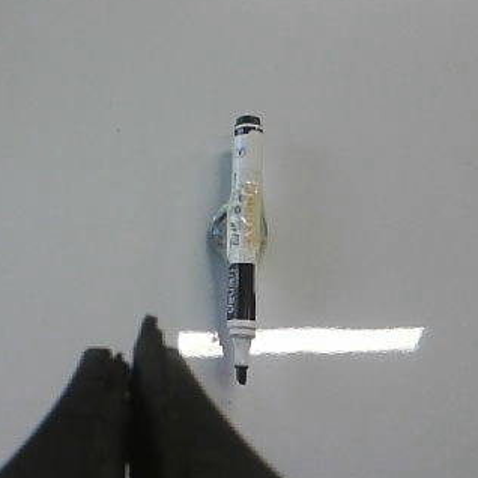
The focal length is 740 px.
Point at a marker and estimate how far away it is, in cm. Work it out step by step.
Position in the image: (245, 209)
Edge pixels: (244, 116), (244, 382)
Apparent size = 382 - 116 = 266 px
True size ≈ 13.4 cm
Distance = focal length * true size / apparent size = 740 * 13.4 / 266 = 37.3 cm
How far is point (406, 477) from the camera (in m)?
0.361
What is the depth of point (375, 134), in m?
0.404
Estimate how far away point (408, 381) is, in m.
0.372
